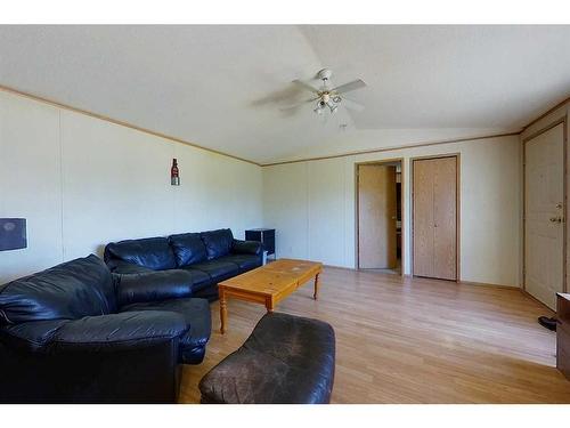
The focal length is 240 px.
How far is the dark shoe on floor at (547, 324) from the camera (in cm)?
228.5
